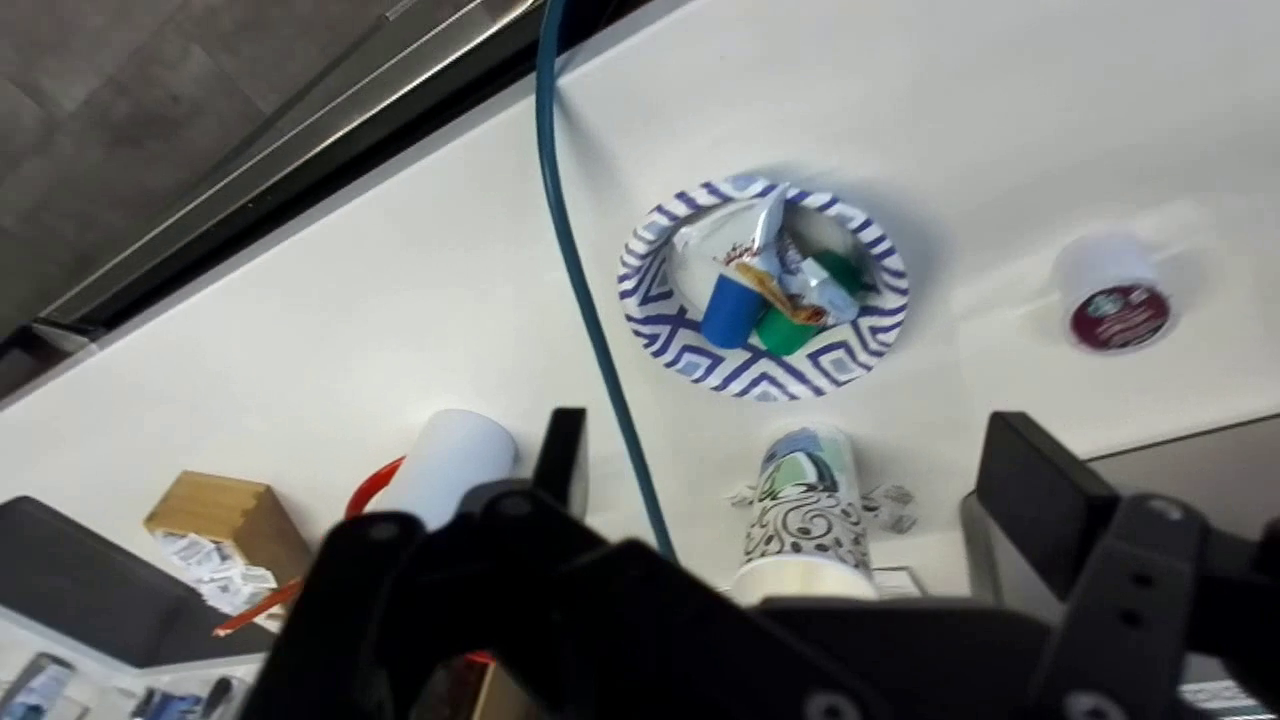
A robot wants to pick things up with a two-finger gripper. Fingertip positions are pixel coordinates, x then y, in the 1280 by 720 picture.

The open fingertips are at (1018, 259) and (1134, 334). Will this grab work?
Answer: Yes

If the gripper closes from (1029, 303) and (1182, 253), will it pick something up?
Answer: Yes

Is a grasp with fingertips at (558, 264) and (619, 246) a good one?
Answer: Yes

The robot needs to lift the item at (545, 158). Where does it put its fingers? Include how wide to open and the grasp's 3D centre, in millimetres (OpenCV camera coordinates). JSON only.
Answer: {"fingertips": [[565, 331], [655, 323]], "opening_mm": 53, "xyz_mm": [-20, -20, 405]}

